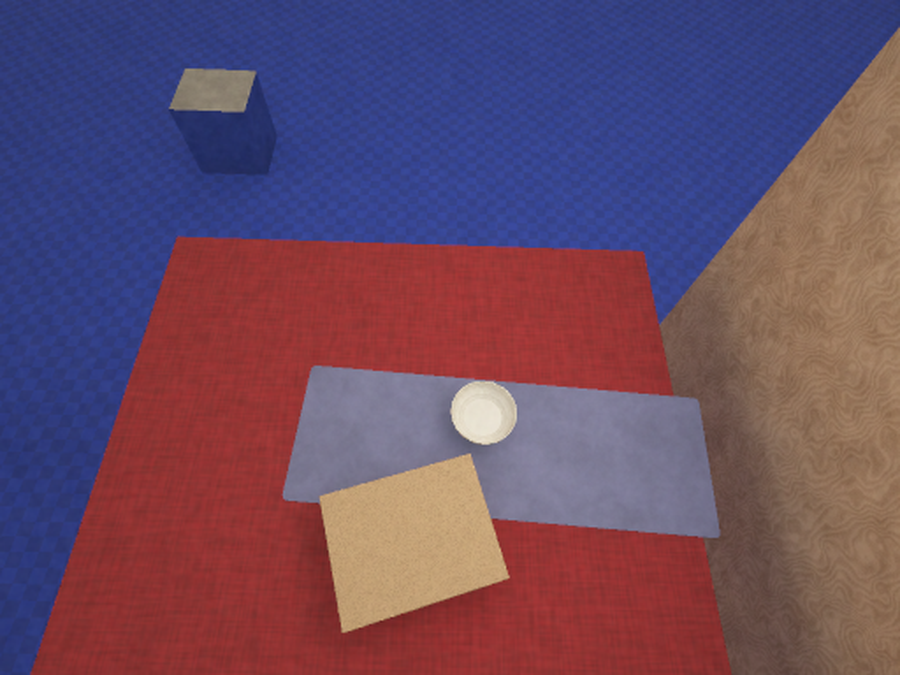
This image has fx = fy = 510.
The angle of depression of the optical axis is 62°.
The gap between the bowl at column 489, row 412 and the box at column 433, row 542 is 0.029 meters.
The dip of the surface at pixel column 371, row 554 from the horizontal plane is 0°.
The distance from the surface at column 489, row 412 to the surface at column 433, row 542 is 0.243 meters.
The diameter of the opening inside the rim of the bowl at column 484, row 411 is 0.107 meters.
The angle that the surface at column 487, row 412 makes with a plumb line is 89°.
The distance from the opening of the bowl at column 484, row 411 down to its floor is 0.028 meters.
